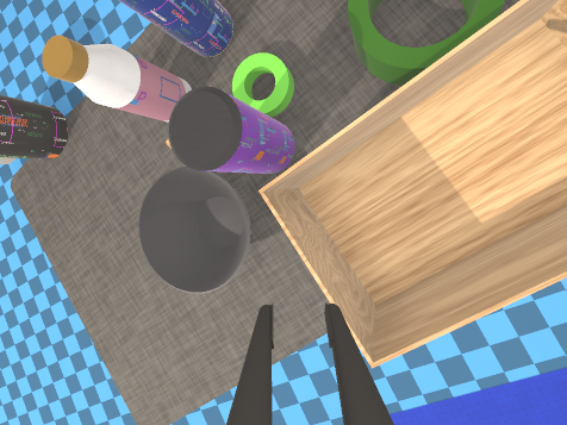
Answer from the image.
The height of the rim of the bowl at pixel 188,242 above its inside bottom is 0.05 meters.
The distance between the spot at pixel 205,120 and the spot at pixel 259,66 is 0.14 meters.
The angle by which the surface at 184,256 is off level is 60 deg.
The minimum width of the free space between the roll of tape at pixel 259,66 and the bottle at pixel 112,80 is 0.06 meters.
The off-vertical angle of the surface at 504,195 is 90 deg.
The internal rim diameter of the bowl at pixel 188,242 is 0.11 meters.
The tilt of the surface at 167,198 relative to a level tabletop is 63 deg.
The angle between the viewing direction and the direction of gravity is 18 deg.
